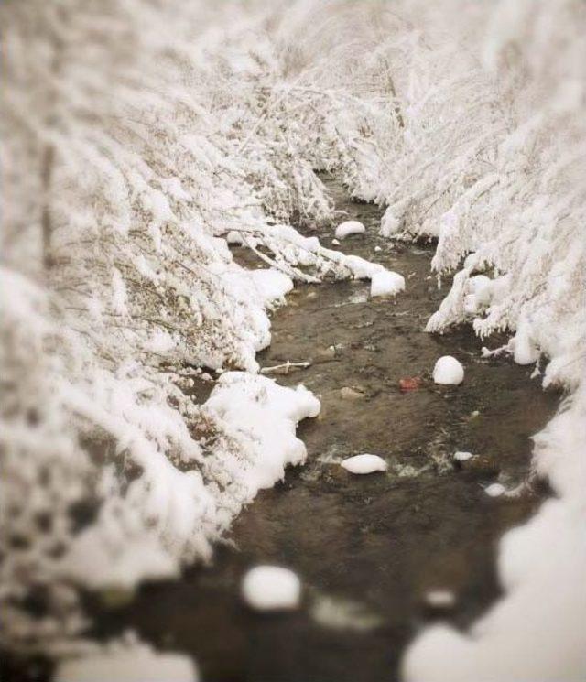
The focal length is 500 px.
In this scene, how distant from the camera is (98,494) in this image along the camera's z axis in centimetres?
284

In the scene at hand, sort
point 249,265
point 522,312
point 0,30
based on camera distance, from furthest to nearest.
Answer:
point 249,265 → point 522,312 → point 0,30

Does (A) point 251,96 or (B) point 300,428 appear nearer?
(B) point 300,428

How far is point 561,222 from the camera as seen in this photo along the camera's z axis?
4070 millimetres

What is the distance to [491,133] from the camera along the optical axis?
19.8 feet

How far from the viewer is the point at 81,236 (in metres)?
2.96

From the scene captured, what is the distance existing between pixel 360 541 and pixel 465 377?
295 centimetres

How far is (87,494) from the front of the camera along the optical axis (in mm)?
2732

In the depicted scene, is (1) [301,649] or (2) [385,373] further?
(2) [385,373]

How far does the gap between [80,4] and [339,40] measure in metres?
5.97

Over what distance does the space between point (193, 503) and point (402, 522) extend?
6.29 feet

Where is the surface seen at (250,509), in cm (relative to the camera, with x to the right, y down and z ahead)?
(-39, 153, 452)

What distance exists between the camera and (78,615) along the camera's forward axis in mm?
2664

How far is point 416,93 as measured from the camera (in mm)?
9539

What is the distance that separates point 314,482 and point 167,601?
70.6 inches

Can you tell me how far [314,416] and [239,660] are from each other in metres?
2.88

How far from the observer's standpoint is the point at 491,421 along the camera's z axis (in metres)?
5.47

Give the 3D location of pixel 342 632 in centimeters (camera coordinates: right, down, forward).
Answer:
(35, 202, 344)

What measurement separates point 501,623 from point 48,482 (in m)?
2.91

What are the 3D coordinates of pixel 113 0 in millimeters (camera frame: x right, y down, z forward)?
(-767, -1459, 2125)

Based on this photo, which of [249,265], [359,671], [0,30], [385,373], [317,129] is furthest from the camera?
[317,129]

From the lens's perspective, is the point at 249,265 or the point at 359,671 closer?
the point at 359,671

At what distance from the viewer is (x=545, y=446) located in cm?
445
